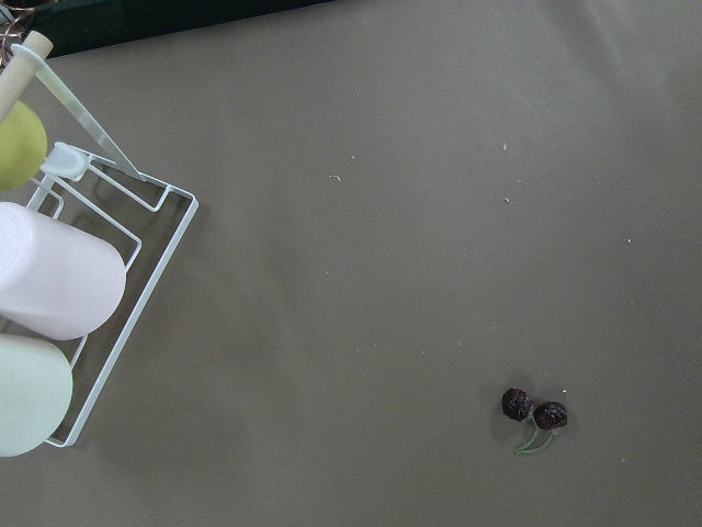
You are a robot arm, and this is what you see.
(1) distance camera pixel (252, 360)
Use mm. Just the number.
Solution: 429
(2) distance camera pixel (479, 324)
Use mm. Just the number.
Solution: 445
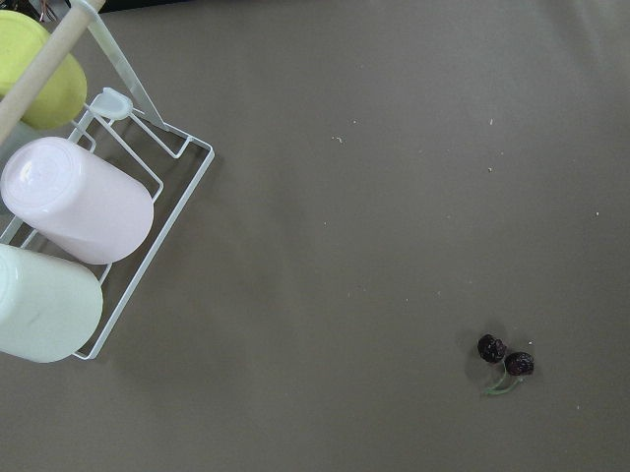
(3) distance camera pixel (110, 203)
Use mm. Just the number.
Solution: 319
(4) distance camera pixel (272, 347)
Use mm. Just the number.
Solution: 423
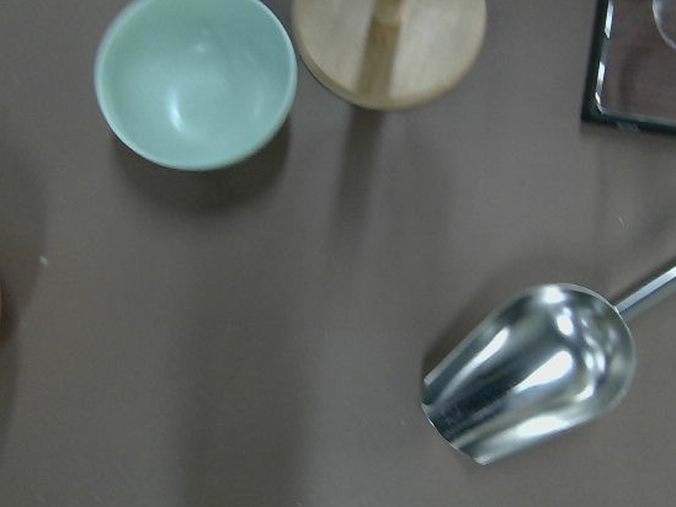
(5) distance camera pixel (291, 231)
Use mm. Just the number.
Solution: 427
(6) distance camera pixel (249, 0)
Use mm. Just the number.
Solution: 389
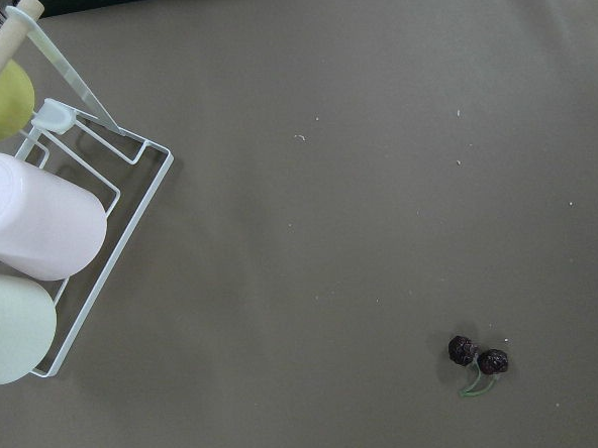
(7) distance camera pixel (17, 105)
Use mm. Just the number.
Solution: 372
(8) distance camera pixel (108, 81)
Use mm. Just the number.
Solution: 484
